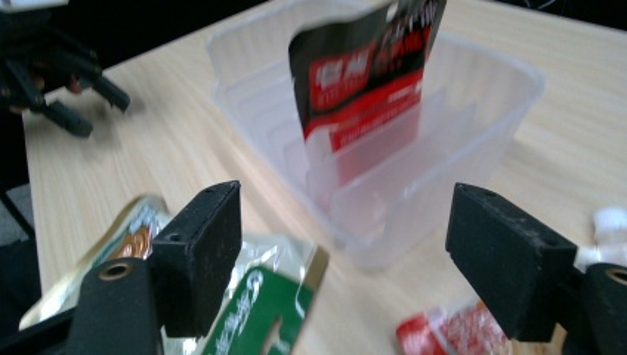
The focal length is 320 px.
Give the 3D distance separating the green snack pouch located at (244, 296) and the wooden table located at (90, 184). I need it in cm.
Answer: about 21.8cm
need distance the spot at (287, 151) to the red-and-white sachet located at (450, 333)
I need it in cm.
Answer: about 13.9cm
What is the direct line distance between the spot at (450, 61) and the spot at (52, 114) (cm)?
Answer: about 36.0cm
